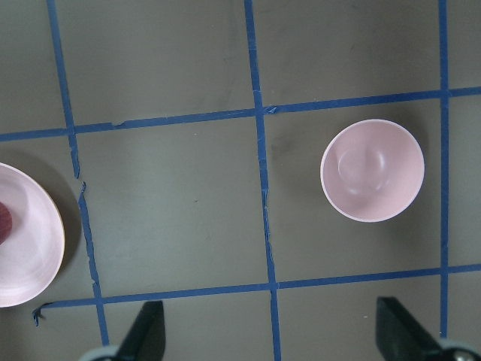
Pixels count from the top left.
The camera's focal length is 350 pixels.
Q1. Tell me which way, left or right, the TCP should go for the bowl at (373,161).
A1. Right.

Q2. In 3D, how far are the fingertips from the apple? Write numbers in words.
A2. Forty-three centimetres.

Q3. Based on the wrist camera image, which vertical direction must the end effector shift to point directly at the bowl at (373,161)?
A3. Up.

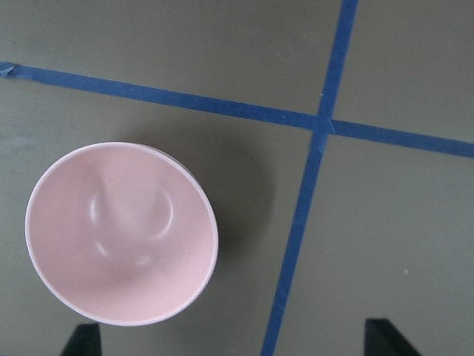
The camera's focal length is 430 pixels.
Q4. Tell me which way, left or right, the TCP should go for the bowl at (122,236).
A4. Left.

